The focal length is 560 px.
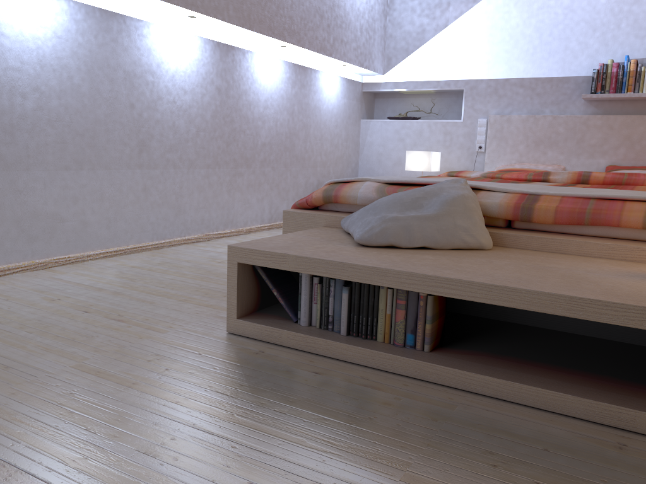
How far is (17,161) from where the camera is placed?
102 inches

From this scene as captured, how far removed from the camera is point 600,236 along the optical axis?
6.58 feet

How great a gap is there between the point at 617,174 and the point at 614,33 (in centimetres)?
153

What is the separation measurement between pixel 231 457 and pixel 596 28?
15.1ft

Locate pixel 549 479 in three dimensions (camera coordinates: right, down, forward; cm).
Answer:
(45, 47, 111)

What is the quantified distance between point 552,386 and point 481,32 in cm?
419

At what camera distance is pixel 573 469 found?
3.77 ft

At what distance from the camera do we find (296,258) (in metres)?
1.73

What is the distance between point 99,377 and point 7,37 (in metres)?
1.80

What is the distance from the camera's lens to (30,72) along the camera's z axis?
2598 millimetres

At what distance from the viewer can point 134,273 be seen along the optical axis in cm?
274

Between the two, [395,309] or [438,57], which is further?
[438,57]

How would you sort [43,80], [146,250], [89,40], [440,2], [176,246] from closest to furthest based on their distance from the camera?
[43,80]
[89,40]
[146,250]
[176,246]
[440,2]

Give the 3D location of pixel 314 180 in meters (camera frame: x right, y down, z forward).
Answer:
(-0.07, -0.54, 4.92)

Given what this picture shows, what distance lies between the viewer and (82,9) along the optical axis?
2.79 metres

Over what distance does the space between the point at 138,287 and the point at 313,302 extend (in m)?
1.01

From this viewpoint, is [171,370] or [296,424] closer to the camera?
[296,424]

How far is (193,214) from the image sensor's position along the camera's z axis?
3650 millimetres

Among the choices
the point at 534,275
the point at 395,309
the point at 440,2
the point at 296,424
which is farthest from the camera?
the point at 440,2

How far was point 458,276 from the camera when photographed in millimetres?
1508

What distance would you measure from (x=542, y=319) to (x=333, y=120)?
352 cm

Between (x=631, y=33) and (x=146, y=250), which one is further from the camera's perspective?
(x=631, y=33)

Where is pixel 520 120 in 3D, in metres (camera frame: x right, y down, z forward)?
(1.67, -1.03, 4.73)
